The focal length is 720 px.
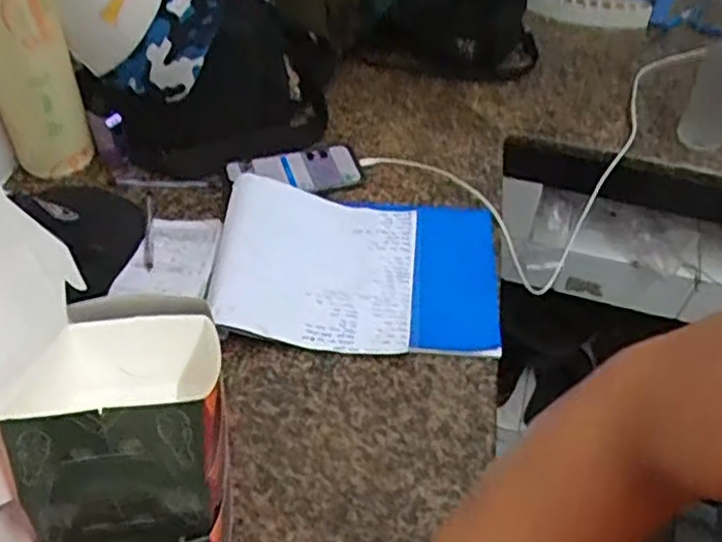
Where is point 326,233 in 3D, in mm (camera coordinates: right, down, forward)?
(-39, -43, 824)

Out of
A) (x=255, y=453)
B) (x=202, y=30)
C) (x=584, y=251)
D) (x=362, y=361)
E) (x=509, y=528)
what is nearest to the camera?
(x=509, y=528)

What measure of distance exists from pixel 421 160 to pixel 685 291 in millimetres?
477

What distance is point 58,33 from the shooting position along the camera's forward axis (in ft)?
2.572

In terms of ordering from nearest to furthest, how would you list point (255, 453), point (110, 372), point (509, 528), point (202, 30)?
point (509, 528), point (110, 372), point (255, 453), point (202, 30)

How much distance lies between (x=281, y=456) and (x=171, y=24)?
1.657 feet

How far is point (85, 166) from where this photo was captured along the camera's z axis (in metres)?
0.889

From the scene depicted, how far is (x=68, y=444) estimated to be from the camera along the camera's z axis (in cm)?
42.8

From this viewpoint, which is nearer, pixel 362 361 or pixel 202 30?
pixel 362 361

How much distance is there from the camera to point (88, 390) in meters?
0.582

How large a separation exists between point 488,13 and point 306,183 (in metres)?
0.347

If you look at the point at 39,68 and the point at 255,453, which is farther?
the point at 39,68

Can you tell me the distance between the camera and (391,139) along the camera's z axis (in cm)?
94.9

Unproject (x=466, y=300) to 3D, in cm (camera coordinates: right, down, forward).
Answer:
(11.3, 3.2, 77.1)

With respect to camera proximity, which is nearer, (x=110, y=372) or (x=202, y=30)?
(x=110, y=372)

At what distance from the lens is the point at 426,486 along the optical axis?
642 mm

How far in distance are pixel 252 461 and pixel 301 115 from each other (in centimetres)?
47.1

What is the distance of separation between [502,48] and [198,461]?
0.791m

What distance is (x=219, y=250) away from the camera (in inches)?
30.68

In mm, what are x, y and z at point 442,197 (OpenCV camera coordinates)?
(100, -90, 881)

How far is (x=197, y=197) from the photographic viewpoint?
0.862 m

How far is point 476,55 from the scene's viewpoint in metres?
1.047

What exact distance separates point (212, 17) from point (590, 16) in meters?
0.594
